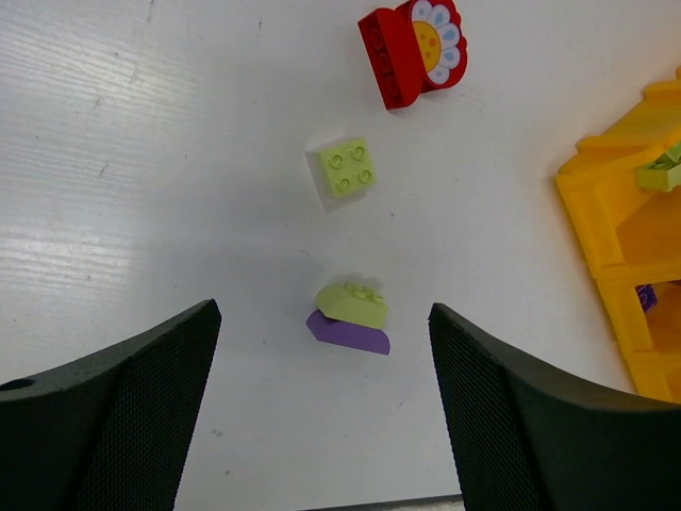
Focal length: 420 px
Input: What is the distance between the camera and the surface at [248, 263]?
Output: About 30.5 cm.
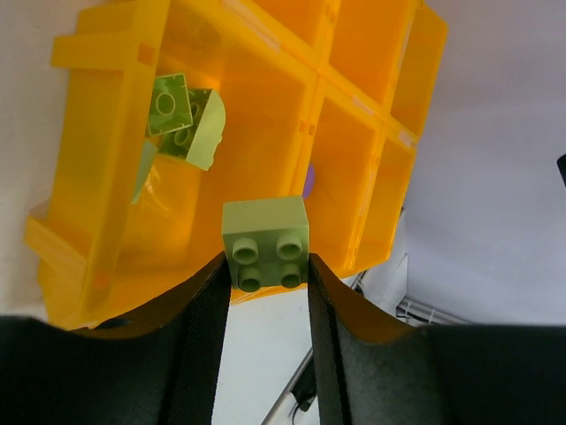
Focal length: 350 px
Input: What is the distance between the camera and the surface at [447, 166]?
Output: About 54.0 cm.
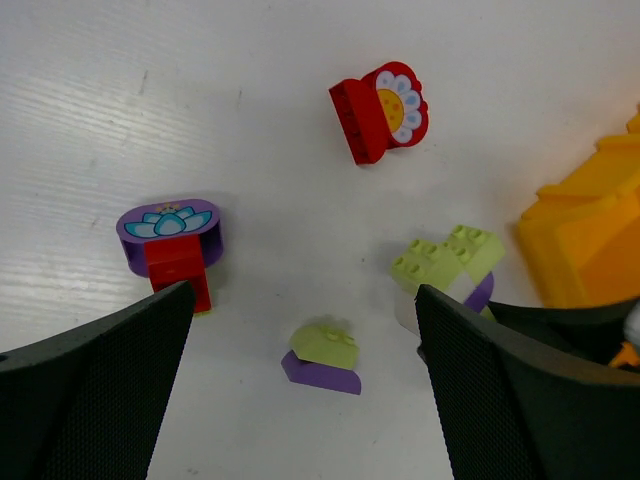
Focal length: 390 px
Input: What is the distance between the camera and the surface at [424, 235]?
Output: About 35.2 cm.
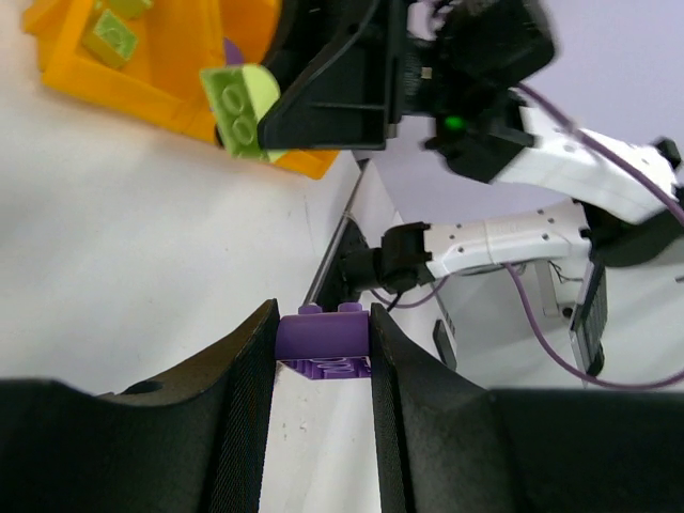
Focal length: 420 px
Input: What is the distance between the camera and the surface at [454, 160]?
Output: About 34.5 cm.
